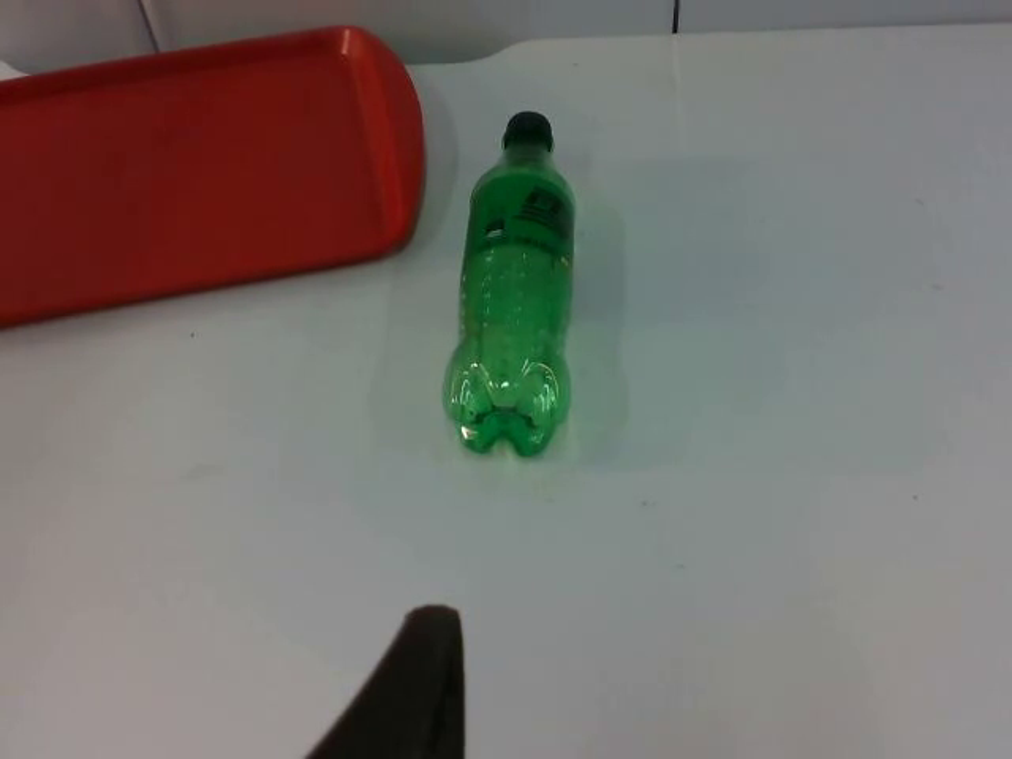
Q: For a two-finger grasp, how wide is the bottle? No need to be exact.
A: about 58 mm
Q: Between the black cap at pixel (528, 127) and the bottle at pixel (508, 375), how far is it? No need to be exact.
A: about 212 mm
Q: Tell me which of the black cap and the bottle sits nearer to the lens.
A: the bottle
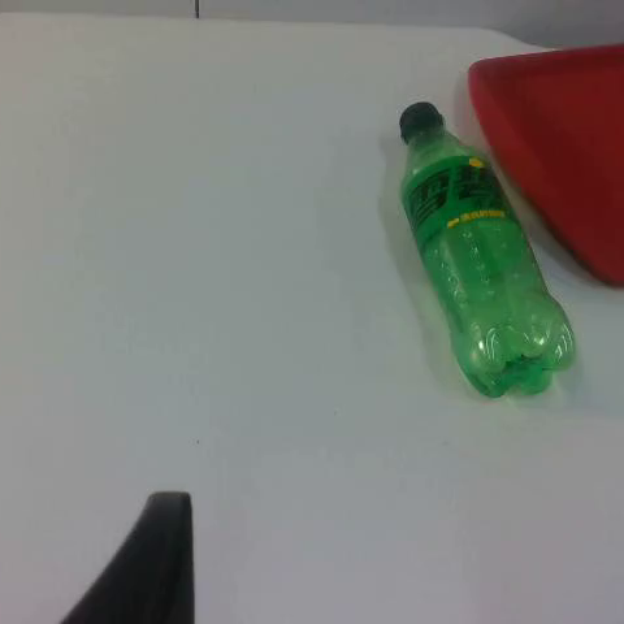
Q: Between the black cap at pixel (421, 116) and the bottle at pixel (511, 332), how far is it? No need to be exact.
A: about 209 mm
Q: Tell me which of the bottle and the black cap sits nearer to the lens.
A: the bottle
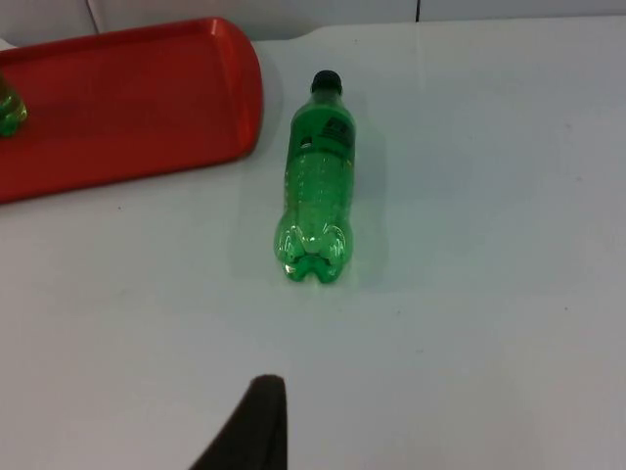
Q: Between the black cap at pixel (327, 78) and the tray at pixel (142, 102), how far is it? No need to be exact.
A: about 208 mm
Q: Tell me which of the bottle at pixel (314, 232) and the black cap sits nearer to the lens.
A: the bottle
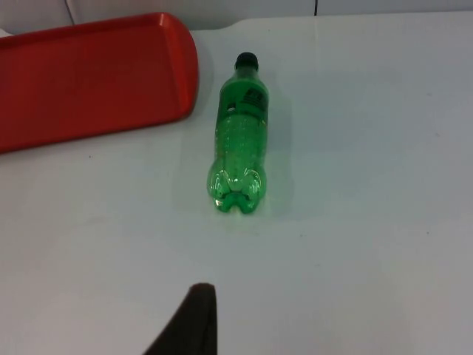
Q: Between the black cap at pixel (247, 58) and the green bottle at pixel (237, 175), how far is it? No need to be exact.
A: about 213 mm
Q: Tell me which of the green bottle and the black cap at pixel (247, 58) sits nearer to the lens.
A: the green bottle
